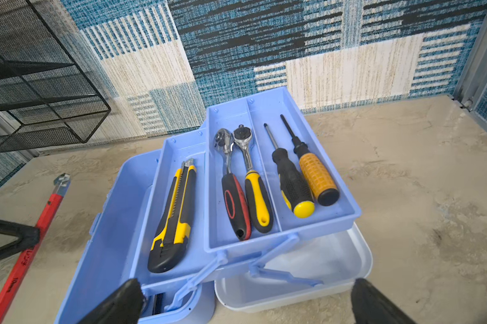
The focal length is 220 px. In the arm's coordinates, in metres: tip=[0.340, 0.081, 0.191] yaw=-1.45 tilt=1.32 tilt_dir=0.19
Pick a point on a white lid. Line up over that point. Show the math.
White lid: at (275, 300)
Where the gripper would land: below the image
Error right in the image: about 0.000 m
Error up in the image: about 0.038 m
Image right, in the arm's axes = (cos(yaw), sin(yaw)) = (cos(-1.45), sin(-1.45)) = (0.121, -0.993)
Image up, in the arm's axes = (-sin(yaw), cos(yaw)) = (0.993, 0.121)
Move = error right * image right + error up * image up = 0.000 * (0.121, -0.993) + 0.038 * (0.993, 0.121) = (0.038, 0.005) m
Goal = tip + move = (0.340, 0.081) + (0.038, 0.005) = (0.378, 0.086) m
Length of the move = sqrt(0.038^2 + 0.005^2) = 0.038 m
Lined up before moving (within 0.02 m)? 0.038 >= 0.02, so no
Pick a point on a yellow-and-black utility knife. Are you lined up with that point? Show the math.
Yellow-and-black utility knife: at (172, 214)
Where the gripper would land: below the image
Error right in the image: about -0.105 m
Error up in the image: about 0.120 m
Image right, in the arm's axes = (cos(yaw), sin(yaw)) = (cos(-1.45), sin(-1.45)) = (0.121, -0.993)
Image up, in the arm's axes = (-sin(yaw), cos(yaw)) = (0.993, 0.121)
Move = error right * image right + error up * image up = -0.105 * (0.121, -0.993) + 0.120 * (0.993, 0.121) = (0.106, 0.119) m
Goal = tip + move = (0.340, 0.081) + (0.106, 0.119) = (0.446, 0.200) m
Length of the move = sqrt(0.106^2 + 0.119^2) = 0.159 m
Lined up (within 0.02 m)? 0.159 >= 0.02, so no
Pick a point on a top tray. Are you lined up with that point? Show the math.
Top tray: at (282, 93)
Where the gripper would land: below the image
Error right in the image: about 0.047 m
Error up in the image: about 0.282 m
Image right, in the arm's axes = (cos(yaw), sin(yaw)) = (cos(-1.45), sin(-1.45)) = (0.121, -0.993)
Image up, in the arm's axes = (-sin(yaw), cos(yaw)) = (0.993, 0.121)
Move = error right * image right + error up * image up = 0.047 * (0.121, -0.993) + 0.282 * (0.993, 0.121) = (0.286, -0.013) m
Goal = tip + move = (0.340, 0.081) + (0.286, -0.013) = (0.626, 0.068) m
Length of the move = sqrt(0.286^2 + (-0.013)^2) = 0.286 m
Lined up (within 0.02 m)? 0.286 >= 0.02, so no
